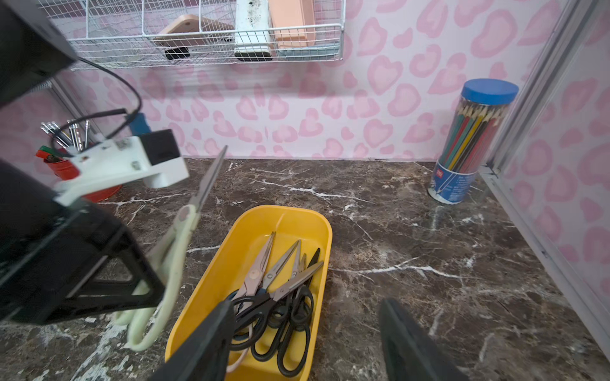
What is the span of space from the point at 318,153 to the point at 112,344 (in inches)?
21.52

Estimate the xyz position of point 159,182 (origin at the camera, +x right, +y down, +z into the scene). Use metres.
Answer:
(-0.130, -0.007, 0.194)

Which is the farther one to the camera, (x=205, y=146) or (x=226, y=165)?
(x=205, y=146)

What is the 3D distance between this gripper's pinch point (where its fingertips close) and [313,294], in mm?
245

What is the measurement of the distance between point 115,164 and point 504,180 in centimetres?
73.5

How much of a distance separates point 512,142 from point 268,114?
0.592 metres

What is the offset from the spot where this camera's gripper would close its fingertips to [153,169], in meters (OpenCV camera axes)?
(-0.130, -0.068, 0.090)

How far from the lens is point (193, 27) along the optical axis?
351mm

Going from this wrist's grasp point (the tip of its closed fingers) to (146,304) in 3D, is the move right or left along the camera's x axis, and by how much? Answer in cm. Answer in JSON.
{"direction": "left", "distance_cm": 13.4}

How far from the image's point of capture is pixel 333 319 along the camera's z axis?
0.301 meters

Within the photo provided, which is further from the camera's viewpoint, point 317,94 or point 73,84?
point 73,84

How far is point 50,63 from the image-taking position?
106 millimetres

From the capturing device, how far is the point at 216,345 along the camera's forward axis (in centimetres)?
8.6

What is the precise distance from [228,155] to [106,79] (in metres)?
0.374

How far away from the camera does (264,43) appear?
34.4cm

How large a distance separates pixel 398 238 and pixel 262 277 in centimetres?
24.6

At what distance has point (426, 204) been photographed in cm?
43.8

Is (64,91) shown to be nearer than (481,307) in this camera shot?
No

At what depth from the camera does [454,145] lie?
0.371 meters

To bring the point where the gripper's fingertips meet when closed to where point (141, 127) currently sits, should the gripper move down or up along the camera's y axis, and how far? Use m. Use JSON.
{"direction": "up", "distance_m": 0.102}

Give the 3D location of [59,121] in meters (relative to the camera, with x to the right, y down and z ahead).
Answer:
(-0.724, -0.193, 0.633)

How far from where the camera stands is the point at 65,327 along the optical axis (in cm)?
32.4

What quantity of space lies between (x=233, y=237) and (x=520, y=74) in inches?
25.24

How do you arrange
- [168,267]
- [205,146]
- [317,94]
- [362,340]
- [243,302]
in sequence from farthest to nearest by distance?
[205,146] > [317,94] > [243,302] > [362,340] > [168,267]

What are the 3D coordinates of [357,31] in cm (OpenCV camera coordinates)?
(11.5, -30.8, 44.3)

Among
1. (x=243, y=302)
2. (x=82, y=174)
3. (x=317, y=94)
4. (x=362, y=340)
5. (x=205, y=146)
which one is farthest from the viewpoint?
(x=205, y=146)

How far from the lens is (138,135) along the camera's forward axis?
0.181 m
